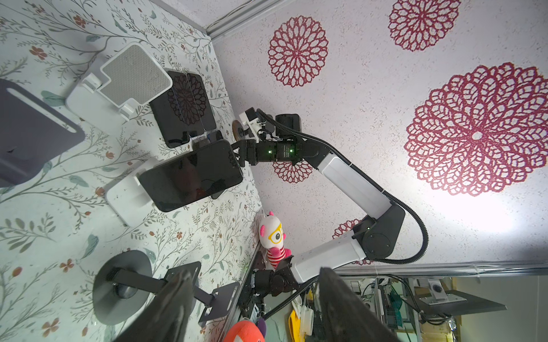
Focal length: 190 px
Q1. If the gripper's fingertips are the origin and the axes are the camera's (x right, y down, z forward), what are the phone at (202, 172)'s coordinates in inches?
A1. (-3.2, -1.8, 7.7)

